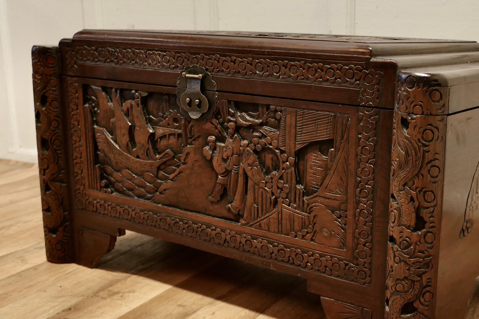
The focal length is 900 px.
- Compared to 20 cm, is the brass latch located at (196, 93) wider? (yes/no)
- No
- Can you estimate how long the brass latch located at (196, 93) is? Answer in a sentence.
- Based on the photo, the length of the brass latch located at (196, 93) is estimated at 11 cm.
